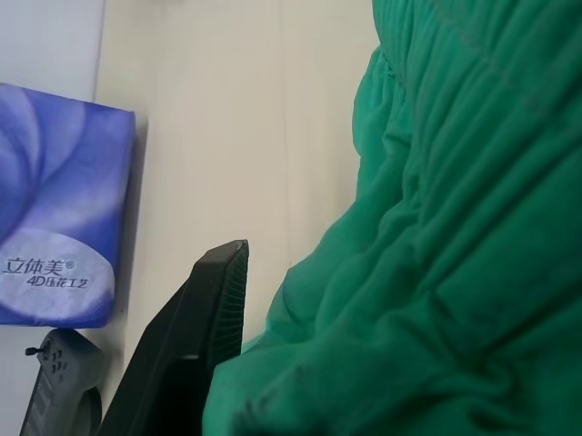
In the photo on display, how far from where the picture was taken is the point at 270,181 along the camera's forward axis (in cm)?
28.6

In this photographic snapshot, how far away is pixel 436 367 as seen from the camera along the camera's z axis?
7.2cm

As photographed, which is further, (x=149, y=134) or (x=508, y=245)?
(x=149, y=134)

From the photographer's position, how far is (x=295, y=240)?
26.2 cm

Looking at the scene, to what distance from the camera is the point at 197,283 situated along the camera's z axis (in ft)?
0.24

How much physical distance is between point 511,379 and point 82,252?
38.0 centimetres

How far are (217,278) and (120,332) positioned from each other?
1.276 feet

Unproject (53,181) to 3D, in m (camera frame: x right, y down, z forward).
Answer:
(-0.239, -0.039, 0.354)

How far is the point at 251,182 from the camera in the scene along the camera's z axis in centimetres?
29.9

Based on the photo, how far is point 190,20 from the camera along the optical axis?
40.4 cm

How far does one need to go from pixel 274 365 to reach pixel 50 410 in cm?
41.4

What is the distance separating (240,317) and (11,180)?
0.37m

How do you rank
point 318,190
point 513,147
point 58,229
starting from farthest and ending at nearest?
point 58,229 > point 318,190 > point 513,147

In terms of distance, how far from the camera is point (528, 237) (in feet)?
0.28

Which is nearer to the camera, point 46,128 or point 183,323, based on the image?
point 183,323

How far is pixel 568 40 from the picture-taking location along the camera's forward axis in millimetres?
84

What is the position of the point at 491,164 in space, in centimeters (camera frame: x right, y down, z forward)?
(5.1, -1.4, 9.0)

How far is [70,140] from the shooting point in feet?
1.20

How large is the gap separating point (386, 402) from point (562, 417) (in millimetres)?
43

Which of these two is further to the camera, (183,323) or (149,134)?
(149,134)

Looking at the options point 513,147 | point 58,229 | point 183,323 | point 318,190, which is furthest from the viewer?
point 58,229

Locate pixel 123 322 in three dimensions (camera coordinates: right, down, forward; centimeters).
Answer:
(-18.9, 11.5, 40.0)

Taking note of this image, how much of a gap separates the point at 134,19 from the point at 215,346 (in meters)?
0.58
